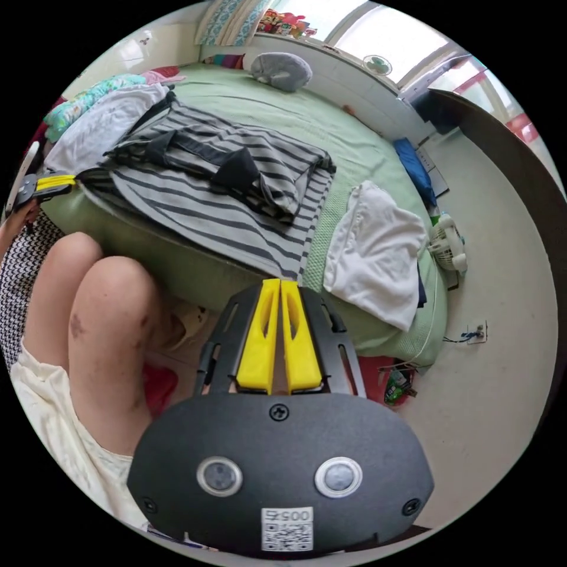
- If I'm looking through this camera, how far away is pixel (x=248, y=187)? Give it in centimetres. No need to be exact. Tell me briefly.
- From the viewpoint of this photo, pixel (x=248, y=187) is 24 centimetres away.
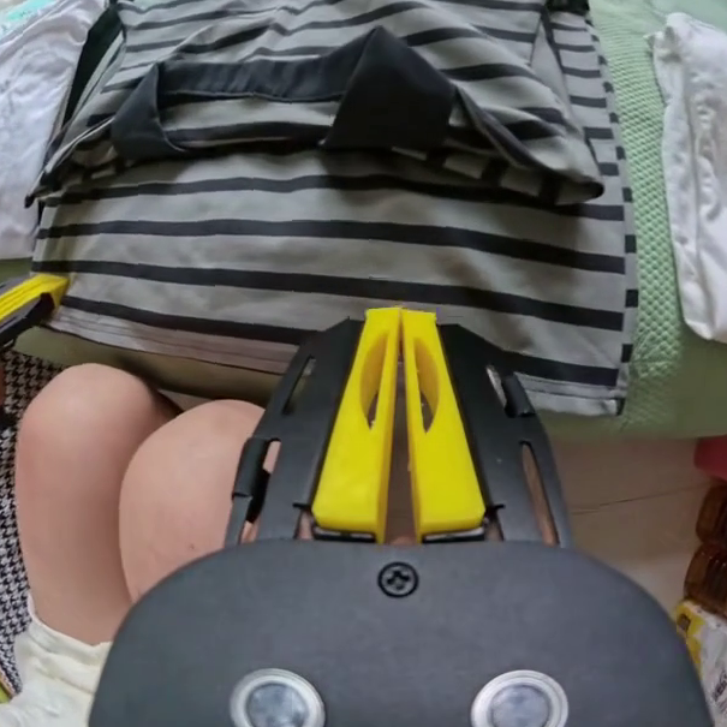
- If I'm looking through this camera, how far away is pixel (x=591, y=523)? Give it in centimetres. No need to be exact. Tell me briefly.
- From the viewpoint of this photo, pixel (x=591, y=523) is 60 centimetres away.
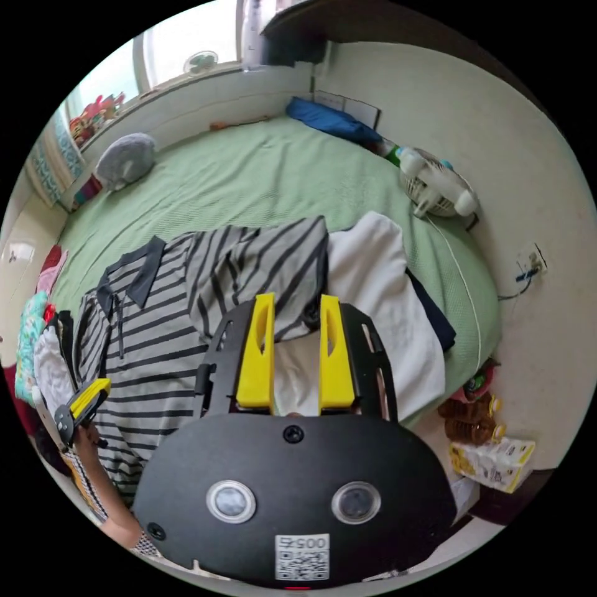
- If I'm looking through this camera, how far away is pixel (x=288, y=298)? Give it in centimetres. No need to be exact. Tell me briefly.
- From the viewpoint of this photo, pixel (x=288, y=298) is 22 centimetres away.
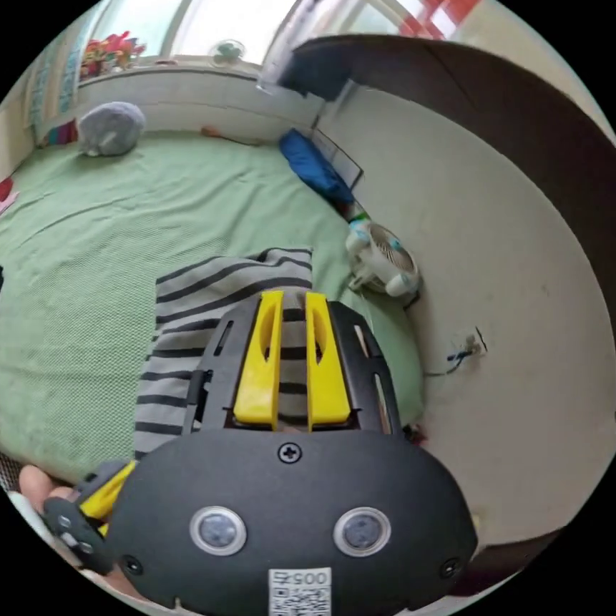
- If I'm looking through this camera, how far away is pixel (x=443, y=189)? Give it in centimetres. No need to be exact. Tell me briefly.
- From the viewpoint of this photo, pixel (x=443, y=189) is 52 centimetres away.
